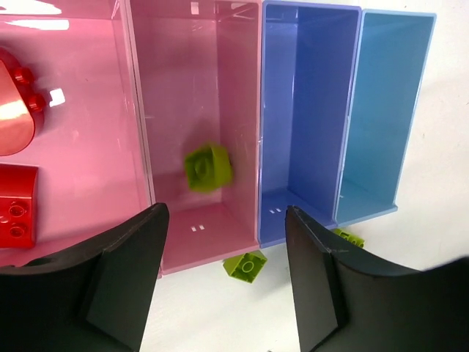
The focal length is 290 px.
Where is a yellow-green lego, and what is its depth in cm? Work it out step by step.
Location: (208, 167)
Endpoints: (185, 174), (230, 162)
Size in the image = √((230 - 185)² + (174 - 162)²) = 47 px
Actual size ≈ 4.1 cm
Depth = focal length × actual size / size in the image = 290 × 4.1 / 47 = 25.3 cm
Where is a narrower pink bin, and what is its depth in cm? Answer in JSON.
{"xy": [198, 72], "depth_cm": 22.7}
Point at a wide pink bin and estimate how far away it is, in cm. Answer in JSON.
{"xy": [80, 132], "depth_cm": 20.9}
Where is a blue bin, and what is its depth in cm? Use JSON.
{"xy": [308, 110], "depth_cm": 25.3}
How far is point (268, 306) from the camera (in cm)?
36.2
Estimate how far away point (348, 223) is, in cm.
25.2
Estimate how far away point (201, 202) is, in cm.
26.8
